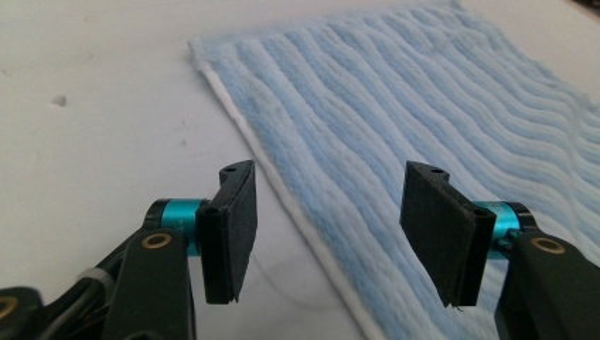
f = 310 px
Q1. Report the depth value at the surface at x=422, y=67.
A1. 220 mm

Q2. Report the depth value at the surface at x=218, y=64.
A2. 176 mm

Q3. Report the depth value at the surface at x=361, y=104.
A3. 183 mm

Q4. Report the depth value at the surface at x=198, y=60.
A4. 174 mm

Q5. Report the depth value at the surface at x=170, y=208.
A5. 76 mm

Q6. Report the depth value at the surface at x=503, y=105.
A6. 216 mm

